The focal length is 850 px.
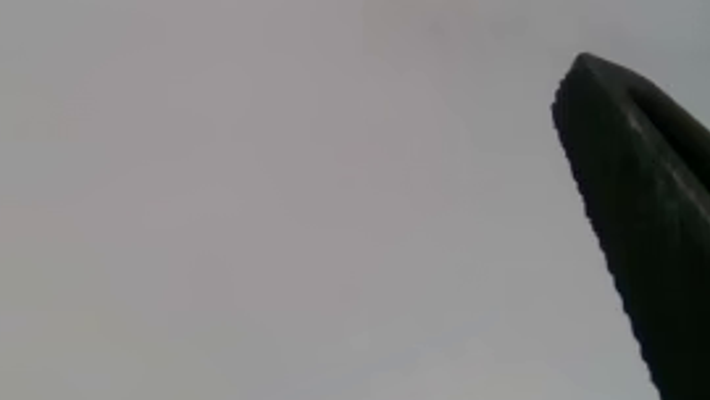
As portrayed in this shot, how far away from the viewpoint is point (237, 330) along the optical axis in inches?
11.56

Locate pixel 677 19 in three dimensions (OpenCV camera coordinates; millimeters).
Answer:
(154, -90, 457)

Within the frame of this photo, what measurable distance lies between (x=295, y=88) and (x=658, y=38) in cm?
18.1

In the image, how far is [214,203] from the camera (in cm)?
33.1

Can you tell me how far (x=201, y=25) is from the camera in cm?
41.0

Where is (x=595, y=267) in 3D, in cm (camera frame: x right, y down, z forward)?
(8.3, 2.3, 33.7)

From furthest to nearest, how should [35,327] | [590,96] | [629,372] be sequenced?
[629,372]
[35,327]
[590,96]

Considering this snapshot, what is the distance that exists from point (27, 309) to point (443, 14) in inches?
10.09

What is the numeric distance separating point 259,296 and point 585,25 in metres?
0.23

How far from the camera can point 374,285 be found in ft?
1.04

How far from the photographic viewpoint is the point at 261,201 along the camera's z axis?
1.100 feet

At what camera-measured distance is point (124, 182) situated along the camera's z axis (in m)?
0.33

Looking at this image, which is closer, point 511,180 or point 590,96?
point 590,96

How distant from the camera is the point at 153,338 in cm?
28.6

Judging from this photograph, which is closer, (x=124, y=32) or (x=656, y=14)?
(x=124, y=32)

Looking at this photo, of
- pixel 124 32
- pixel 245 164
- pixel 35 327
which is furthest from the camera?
pixel 124 32

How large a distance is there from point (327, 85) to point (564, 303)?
0.448ft

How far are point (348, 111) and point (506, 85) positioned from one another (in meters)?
0.08

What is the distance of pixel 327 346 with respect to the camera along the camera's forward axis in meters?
0.29

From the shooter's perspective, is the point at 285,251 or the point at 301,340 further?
the point at 285,251

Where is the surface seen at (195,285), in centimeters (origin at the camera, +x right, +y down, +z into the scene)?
(-5.7, 3.1, 30.4)

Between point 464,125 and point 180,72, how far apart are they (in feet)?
0.42

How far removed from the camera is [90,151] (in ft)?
1.12
